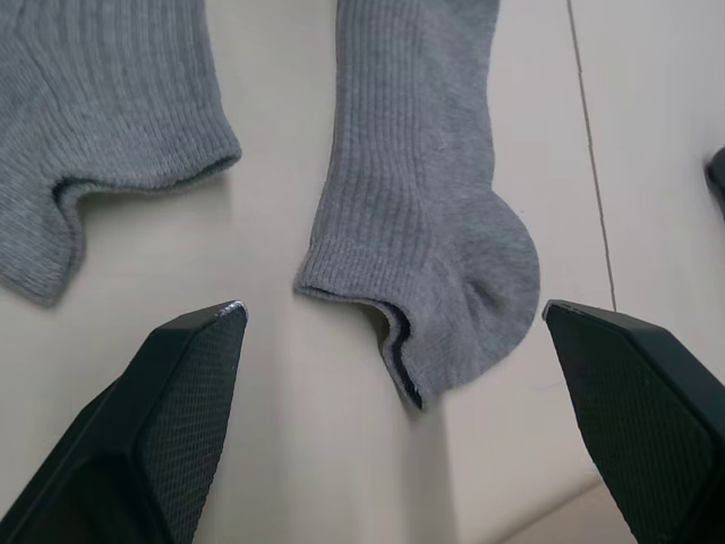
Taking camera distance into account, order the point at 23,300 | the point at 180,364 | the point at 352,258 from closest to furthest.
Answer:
1. the point at 180,364
2. the point at 23,300
3. the point at 352,258

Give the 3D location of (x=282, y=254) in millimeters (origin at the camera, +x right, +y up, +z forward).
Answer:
(-24, 5, 132)

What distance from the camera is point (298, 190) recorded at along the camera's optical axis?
5.52 inches

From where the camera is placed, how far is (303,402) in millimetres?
126

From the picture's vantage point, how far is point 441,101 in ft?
0.560

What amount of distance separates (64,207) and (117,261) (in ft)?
0.055

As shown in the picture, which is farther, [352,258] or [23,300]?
[352,258]

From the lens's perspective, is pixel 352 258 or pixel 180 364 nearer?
pixel 180 364

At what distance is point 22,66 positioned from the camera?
0.099 meters

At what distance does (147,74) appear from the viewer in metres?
0.110

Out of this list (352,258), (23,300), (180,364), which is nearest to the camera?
(180,364)

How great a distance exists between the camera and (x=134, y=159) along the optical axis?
10.5cm

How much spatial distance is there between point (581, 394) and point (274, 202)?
96 millimetres

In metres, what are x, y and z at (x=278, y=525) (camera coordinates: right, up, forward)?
(-0.022, -0.066, 0.115)

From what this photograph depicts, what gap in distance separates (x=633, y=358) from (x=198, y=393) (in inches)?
2.74

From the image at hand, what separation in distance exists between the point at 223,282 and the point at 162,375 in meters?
0.060

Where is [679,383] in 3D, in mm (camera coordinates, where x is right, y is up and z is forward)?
(43, -16, 61)

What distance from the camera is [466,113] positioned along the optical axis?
7.11 inches

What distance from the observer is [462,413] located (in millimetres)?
159

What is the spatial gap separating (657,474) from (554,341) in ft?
0.127

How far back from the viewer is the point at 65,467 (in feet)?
0.181

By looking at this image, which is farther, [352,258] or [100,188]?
[352,258]

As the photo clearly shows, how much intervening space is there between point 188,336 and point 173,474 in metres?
0.021
